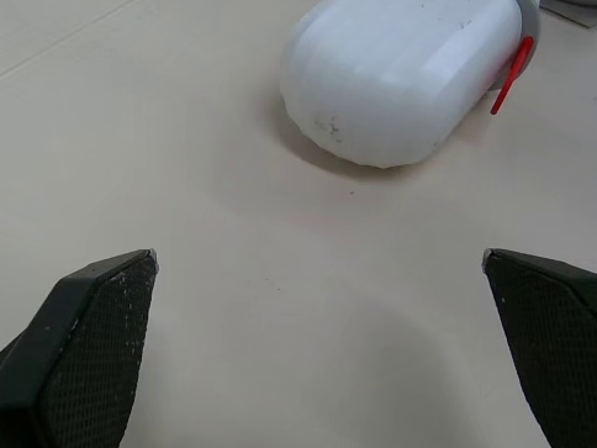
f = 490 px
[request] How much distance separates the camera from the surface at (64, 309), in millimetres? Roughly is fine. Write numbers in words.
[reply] sixty-seven millimetres
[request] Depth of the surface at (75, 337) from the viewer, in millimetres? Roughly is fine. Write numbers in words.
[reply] sixty-three millimetres
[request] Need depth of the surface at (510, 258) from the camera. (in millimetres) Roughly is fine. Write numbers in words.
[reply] ninety-four millimetres
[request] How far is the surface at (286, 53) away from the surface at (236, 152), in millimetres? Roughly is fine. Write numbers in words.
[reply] thirty-six millimetres
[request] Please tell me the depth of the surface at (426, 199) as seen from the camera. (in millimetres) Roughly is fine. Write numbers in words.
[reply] one hundred fifty-four millimetres
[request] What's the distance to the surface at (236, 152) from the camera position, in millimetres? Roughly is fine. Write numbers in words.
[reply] one hundred sixty-four millimetres
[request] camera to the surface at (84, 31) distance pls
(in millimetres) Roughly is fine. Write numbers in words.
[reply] two hundred twelve millimetres
